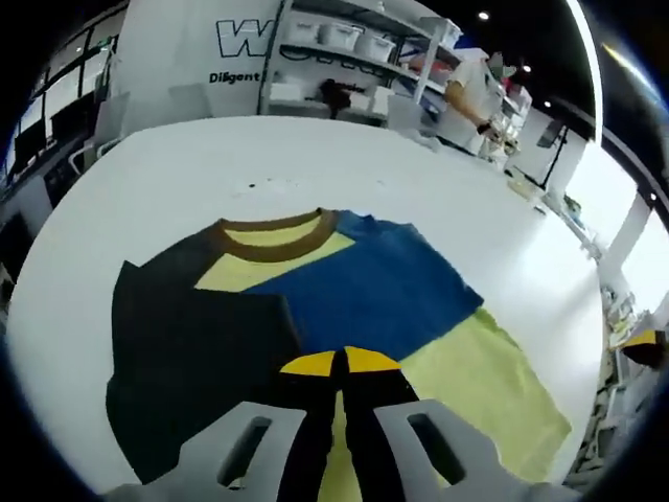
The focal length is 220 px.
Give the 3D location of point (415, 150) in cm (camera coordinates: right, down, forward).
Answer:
(28.0, -37.1, 72.3)

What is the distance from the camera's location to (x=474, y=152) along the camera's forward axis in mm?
1173

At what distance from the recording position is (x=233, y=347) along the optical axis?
12.9 centimetres

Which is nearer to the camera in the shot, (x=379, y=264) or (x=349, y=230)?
(x=379, y=264)

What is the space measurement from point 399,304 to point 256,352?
12.7 centimetres

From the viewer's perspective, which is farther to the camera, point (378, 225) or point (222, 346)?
point (378, 225)

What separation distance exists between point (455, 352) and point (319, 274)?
14.5 cm

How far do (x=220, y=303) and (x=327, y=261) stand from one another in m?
0.107

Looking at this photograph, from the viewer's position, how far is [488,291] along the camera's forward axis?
0.776 ft

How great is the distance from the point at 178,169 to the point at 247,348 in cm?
35.1

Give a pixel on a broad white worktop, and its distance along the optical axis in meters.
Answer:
(314, 167), 0.380 meters

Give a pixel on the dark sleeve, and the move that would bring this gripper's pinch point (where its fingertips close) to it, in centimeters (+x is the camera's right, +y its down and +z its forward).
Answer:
[199, 366], offset (-9.1, 2.6, -1.4)

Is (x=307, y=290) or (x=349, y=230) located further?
(x=349, y=230)

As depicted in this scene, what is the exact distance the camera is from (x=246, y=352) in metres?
0.129

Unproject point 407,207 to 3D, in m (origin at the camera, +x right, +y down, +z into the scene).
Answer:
(0.110, -0.070, 0.344)

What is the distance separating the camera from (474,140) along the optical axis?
1.105 m

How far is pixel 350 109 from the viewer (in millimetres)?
1742

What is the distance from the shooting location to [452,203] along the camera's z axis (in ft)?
1.359

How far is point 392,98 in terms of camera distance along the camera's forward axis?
159.4 cm
